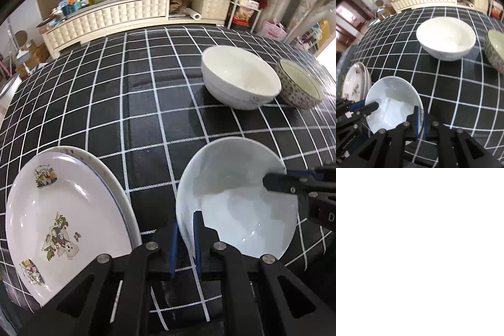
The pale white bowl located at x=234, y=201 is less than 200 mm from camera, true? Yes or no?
yes
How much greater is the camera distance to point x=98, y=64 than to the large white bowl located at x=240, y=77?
42 mm
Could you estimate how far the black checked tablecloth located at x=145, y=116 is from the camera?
198 mm
